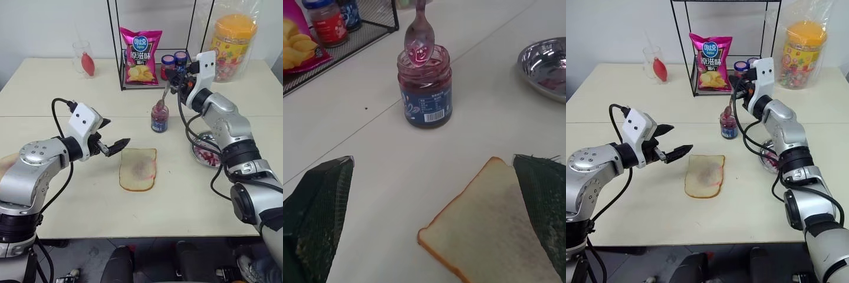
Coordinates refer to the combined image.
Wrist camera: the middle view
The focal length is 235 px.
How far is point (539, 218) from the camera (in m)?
0.081
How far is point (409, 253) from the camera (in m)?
0.187
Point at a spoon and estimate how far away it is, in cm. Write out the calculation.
Location: (419, 36)
Endpoints: (405, 33), (434, 33)
Span in the image = 434 − 405 = 29 px
Physical span ≈ 2.6 cm
Depth = focal length × physical span ÷ span in the image = 235 × 2.6 ÷ 29 = 21.1 cm
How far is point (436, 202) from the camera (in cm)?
21.3
